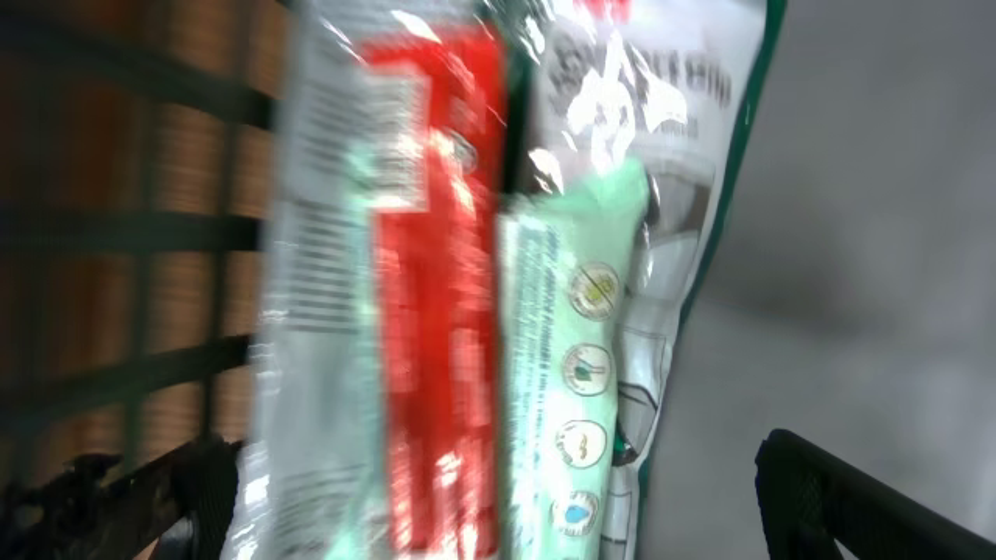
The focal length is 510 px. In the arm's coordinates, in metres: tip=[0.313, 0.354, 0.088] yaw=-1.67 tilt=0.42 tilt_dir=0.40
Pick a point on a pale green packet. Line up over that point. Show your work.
Pale green packet: at (568, 232)
Where the gripper would land: (524, 401)
Offset right in the picture ≈ 0.010 m
Offset up in the picture ≈ 0.043 m
Picture right, in the arm's axes = (cos(yaw), sin(yaw)) = (cos(-1.67), sin(-1.67)) = (-0.099, -0.995)
Picture up, in the arm's axes = (-sin(yaw), cos(yaw)) = (0.995, -0.099)
Move = offset right × picture right + offset up × picture up = 0.010 × (-0.099, -0.995) + 0.043 × (0.995, -0.099) = (0.042, -0.014) m
Goal = tip + move = (0.313, 0.354) + (0.042, -0.014) = (0.355, 0.340) m
Length of the move = √(0.042² + (-0.014)²) = 0.044 m
Lined up before the move (within 0.02 m)? 0.044 ≥ 0.02, so no
